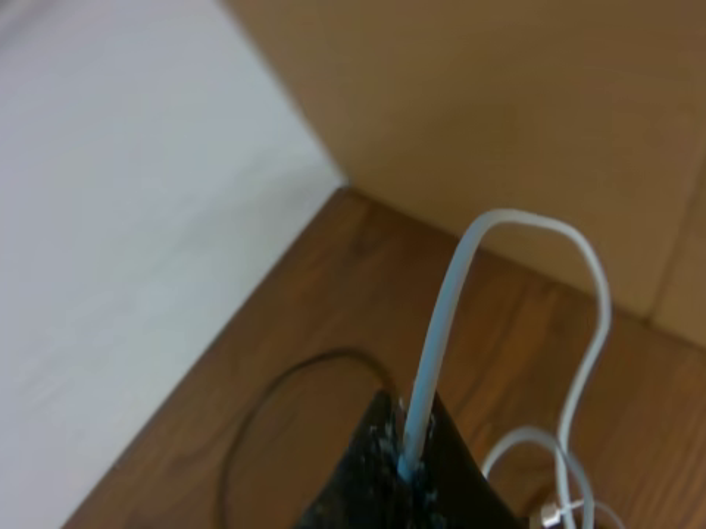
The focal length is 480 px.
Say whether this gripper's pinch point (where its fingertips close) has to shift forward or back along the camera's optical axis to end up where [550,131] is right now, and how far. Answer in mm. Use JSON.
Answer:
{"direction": "forward", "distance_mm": 206}

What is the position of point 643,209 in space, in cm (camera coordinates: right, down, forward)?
(19.3, -3.7, 30.1)

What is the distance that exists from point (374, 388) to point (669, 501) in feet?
0.922

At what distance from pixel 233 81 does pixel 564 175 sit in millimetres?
337

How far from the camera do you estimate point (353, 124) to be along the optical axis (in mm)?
483

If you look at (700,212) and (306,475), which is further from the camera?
(306,475)

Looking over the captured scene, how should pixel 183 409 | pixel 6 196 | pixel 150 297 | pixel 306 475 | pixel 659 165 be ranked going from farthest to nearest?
pixel 183 409
pixel 150 297
pixel 306 475
pixel 6 196
pixel 659 165

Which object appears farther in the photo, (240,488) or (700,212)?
(240,488)

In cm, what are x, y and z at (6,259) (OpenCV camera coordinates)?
(-28.8, -0.4, 41.9)

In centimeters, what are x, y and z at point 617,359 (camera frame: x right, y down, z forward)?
(24.8, 8.9, 42.8)

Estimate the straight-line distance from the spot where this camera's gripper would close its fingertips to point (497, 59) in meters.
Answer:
0.253

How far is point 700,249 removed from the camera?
300 mm

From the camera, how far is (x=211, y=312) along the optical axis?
23.44 inches

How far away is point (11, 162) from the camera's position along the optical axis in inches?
15.46

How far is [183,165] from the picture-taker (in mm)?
491

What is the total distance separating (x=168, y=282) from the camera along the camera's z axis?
53.5cm

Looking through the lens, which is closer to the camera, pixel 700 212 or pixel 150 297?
pixel 700 212

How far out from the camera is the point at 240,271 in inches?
23.69

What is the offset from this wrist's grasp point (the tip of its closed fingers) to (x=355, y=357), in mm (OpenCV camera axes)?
(-4, 70, 442)

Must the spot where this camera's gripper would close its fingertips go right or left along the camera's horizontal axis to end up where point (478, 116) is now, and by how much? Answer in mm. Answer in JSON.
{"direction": "right", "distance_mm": 83}

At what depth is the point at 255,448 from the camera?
1.734 ft

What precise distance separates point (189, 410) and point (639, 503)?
1.574ft

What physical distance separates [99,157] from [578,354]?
47.5cm

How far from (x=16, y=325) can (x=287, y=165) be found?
31.4 cm

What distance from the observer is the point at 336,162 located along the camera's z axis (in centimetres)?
61.4

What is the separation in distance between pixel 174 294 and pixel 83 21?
0.276m

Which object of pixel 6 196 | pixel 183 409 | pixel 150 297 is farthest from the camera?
pixel 183 409
